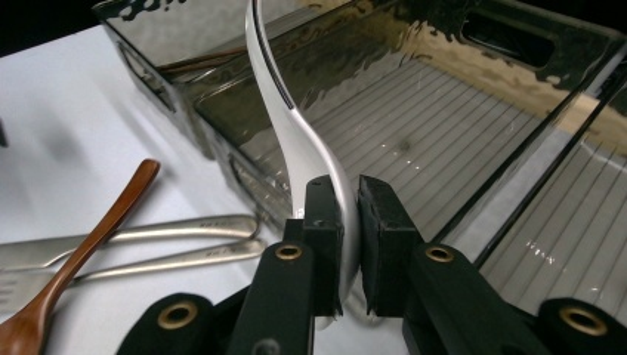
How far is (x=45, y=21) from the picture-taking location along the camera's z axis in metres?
0.426

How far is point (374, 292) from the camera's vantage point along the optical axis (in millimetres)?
75

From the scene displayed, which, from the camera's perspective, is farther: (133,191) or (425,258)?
(133,191)

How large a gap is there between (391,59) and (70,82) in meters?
0.343

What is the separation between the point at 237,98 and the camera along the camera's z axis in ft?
0.774

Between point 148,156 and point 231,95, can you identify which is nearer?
point 231,95

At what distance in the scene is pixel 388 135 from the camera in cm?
27.5

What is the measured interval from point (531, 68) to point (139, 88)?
359 mm

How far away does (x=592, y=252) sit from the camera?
0.203 meters

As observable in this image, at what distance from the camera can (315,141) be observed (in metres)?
0.117

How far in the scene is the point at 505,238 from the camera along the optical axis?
0.210m

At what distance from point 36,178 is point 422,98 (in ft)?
1.120

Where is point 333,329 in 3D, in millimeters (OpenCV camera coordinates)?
(11, 86, 181)

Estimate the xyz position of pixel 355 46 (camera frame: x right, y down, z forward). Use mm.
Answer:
(38, -117, 286)

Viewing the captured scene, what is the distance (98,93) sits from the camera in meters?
0.328

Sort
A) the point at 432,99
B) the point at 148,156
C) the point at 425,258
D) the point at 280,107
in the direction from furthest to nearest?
1. the point at 432,99
2. the point at 148,156
3. the point at 280,107
4. the point at 425,258

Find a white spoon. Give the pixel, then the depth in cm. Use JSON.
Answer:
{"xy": [286, 111], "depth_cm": 13.2}

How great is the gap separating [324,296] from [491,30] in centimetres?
30.6
